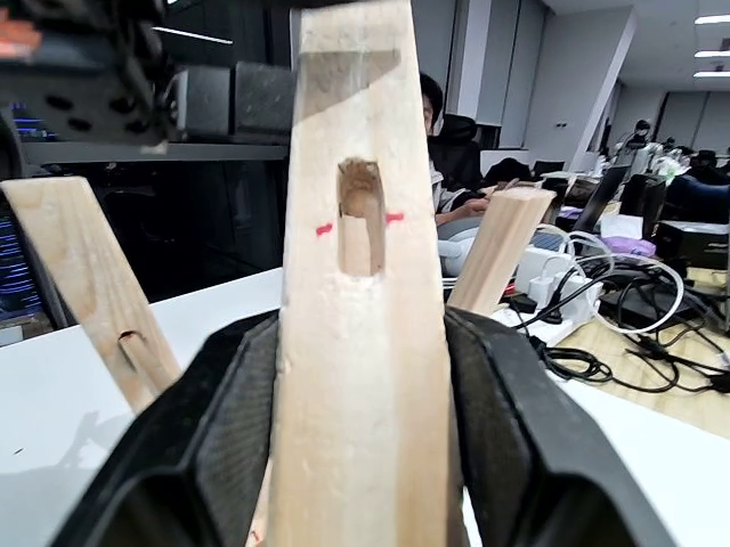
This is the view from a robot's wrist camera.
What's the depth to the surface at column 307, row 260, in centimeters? 8.7 centimeters.
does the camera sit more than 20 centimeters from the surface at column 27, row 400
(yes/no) Yes.
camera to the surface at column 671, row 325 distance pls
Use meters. 0.573 meters.
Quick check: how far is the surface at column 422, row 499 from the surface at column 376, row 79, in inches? 4.4 inches.
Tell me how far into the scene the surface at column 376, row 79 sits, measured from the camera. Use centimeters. 10.6 centimeters.
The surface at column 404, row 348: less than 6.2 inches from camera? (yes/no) Yes.
